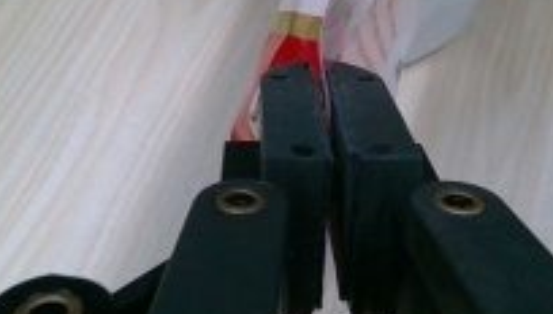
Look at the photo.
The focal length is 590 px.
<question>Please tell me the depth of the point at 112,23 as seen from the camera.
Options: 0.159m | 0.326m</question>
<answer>0.326m</answer>
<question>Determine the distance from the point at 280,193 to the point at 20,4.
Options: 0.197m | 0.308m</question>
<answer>0.308m</answer>
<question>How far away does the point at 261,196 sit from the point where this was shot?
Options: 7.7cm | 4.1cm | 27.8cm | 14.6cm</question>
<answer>7.7cm</answer>
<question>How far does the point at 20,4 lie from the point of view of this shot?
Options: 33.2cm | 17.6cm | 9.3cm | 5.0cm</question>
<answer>33.2cm</answer>
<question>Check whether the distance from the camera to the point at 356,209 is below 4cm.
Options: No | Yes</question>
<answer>No</answer>
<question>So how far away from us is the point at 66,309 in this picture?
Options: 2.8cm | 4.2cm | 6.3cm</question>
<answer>6.3cm</answer>
